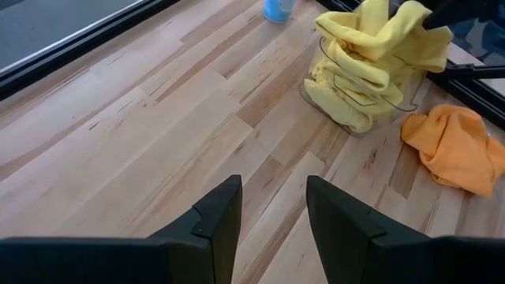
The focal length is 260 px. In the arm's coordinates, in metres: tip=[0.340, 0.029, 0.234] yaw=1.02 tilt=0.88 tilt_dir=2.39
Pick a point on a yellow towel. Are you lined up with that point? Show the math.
Yellow towel: at (387, 32)
Spot straight below the gripper: (218, 252)
Error right in the picture ≈ 0.202 m
Error up in the picture ≈ 0.275 m
Picture right, in the arm's axes = (cos(yaw), sin(yaw)) = (cos(1.02), sin(1.02)) = (0.523, 0.852)
Picture up, in the arm's axes = (-sin(yaw), cos(yaw)) = (-0.852, 0.523)
Move = error right × picture right + error up × picture up = 0.202 × (0.523, 0.852) + 0.275 × (-0.852, 0.523) = (-0.129, 0.316) m
New position = tip + move = (0.340, 0.029) + (-0.129, 0.316) = (0.211, 0.345) m
Length of the move = √((-0.129)² + 0.316²) = 0.341 m
Lined up (within 0.02 m)? 0.341 ≥ 0.02, so no
